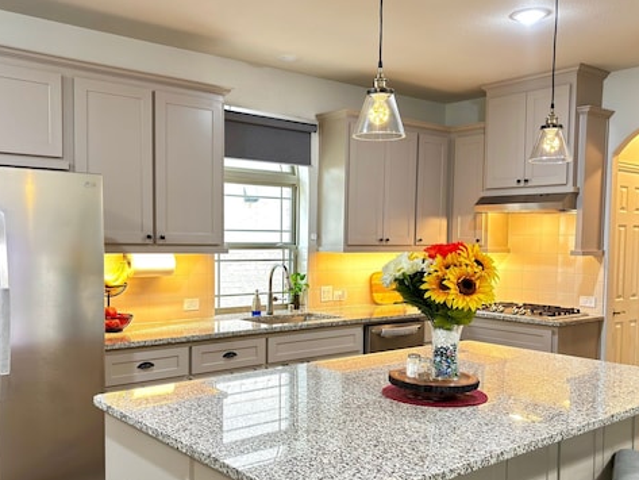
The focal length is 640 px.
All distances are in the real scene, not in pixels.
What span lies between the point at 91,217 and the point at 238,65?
1.90m

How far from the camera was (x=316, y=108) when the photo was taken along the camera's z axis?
16.3ft

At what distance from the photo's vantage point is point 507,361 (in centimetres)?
295

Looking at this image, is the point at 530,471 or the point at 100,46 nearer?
the point at 530,471

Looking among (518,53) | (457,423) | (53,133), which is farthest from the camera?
(518,53)

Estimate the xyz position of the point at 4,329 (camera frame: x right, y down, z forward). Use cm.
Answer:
(-135, 38, 269)

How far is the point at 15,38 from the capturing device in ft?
11.5

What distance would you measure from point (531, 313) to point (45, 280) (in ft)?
11.2

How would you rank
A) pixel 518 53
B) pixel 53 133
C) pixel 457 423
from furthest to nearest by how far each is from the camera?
pixel 518 53 → pixel 53 133 → pixel 457 423

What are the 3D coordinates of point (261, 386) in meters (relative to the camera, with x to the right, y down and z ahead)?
(-0.22, 0.55, 2.37)

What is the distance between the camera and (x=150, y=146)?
3708 millimetres

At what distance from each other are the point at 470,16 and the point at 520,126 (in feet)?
5.09

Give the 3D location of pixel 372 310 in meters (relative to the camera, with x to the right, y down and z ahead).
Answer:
(0.41, 0.55, 4.99)

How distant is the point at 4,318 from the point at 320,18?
227 cm

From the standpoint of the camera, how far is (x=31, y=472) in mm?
2856

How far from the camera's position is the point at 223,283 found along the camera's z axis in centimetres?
462

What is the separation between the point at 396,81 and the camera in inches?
198

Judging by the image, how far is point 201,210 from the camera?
12.9 ft

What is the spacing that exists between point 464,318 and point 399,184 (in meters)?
3.03

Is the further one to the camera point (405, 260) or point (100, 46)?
point (100, 46)

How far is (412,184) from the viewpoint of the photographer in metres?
5.20

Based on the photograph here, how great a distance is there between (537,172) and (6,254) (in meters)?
3.69
